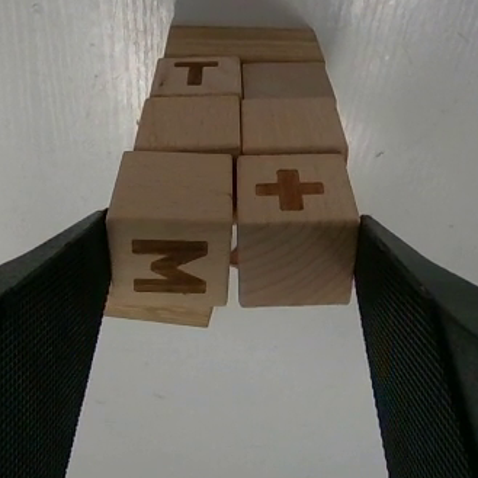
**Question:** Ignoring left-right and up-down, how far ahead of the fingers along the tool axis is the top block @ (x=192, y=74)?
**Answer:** Ignoring sideways offset, the top block @ (x=192, y=74) is ahead of the fingertips along the gripper's pointing direction by 62 mm.

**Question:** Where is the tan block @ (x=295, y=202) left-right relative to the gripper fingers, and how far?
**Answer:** Taken left-right from the claw, the tan block @ (x=295, y=202) is located 16 mm right.

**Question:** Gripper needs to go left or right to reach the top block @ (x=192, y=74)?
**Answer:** The top block @ (x=192, y=74) lies to the gripper's left.

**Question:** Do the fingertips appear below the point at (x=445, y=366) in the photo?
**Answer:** No.

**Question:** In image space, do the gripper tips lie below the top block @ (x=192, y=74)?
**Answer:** Yes.

